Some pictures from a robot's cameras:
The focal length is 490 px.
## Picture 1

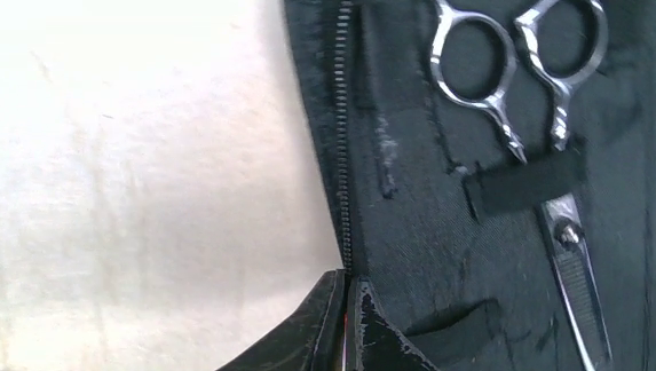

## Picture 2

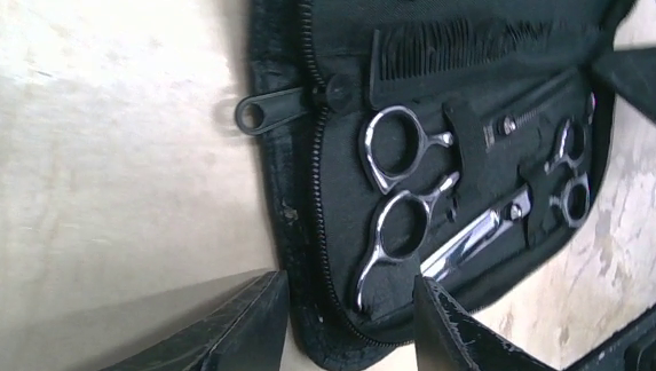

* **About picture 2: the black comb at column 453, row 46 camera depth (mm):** 175
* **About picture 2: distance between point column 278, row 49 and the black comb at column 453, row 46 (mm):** 71
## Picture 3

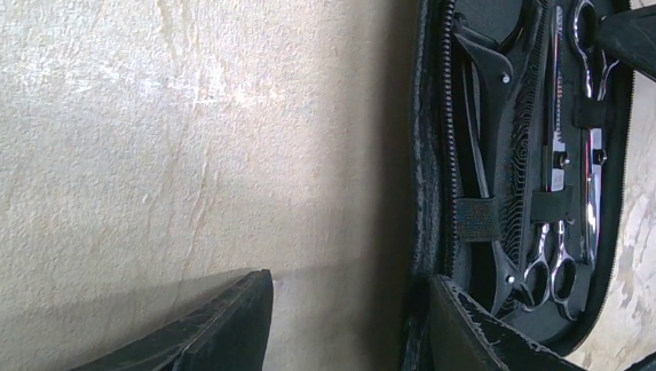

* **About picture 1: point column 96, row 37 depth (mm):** 143
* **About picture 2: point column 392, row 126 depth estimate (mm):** 165
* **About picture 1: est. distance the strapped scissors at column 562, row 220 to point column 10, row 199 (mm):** 179
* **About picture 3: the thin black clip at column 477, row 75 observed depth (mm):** 176
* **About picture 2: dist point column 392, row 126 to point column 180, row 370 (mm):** 110
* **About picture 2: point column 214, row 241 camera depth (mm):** 139
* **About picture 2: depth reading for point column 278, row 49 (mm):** 137
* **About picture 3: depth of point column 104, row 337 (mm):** 128
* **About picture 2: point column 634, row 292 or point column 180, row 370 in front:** point column 180, row 370
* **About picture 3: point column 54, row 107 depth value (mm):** 117
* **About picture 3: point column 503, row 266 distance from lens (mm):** 197
